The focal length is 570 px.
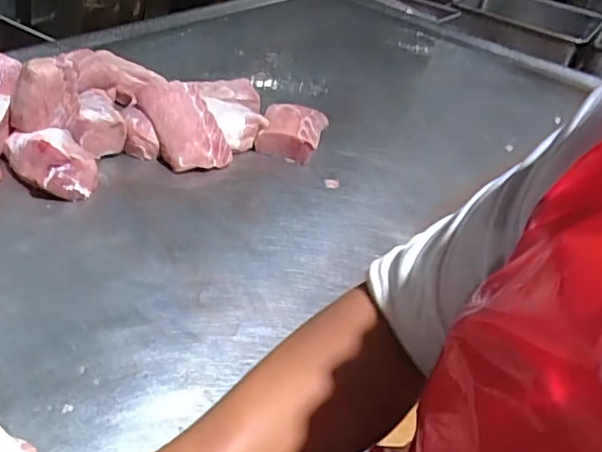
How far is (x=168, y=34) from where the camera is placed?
1.662 m

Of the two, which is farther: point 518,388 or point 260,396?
point 260,396

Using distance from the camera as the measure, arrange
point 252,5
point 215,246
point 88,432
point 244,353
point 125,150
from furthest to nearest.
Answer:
1. point 252,5
2. point 125,150
3. point 215,246
4. point 244,353
5. point 88,432

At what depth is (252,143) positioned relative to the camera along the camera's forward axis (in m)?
1.175

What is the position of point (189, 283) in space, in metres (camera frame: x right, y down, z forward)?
(-0.167, 0.085, 0.834)

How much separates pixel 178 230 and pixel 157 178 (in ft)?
0.584

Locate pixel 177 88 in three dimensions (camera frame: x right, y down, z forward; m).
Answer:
(-0.247, -0.274, 1.099)

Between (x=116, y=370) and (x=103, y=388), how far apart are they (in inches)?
1.18

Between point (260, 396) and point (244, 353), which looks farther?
point (244, 353)

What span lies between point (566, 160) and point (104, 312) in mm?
635

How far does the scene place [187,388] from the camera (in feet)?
2.306

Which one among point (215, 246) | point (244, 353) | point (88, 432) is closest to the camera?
point (88, 432)

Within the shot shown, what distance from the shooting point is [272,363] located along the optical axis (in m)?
0.384

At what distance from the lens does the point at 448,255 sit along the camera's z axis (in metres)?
0.359

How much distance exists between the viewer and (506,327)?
241mm

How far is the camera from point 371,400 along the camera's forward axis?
0.386 metres

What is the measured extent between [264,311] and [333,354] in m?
0.455

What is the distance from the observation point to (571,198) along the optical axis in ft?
0.837

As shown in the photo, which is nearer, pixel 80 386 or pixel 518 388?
pixel 518 388

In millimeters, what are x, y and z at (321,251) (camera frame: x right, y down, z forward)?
(29, 42, 984)

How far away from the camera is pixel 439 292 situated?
35.9 cm

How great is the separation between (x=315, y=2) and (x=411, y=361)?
2091 millimetres

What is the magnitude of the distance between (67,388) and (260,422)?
394 millimetres
